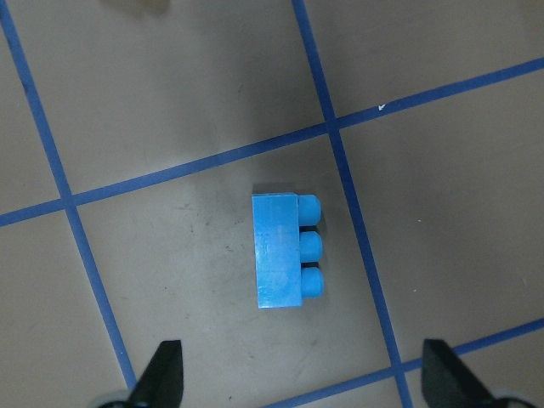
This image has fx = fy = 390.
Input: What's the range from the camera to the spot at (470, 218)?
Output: Approx. 36.7 centimeters
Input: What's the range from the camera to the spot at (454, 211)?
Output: Approx. 36.5 centimeters
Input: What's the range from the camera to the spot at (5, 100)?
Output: Approx. 33.4 centimeters
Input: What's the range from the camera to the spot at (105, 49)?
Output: Approx. 33.4 centimeters
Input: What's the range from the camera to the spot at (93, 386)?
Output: Approx. 36.2 centimeters
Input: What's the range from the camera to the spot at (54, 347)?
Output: Approx. 35.6 centimeters
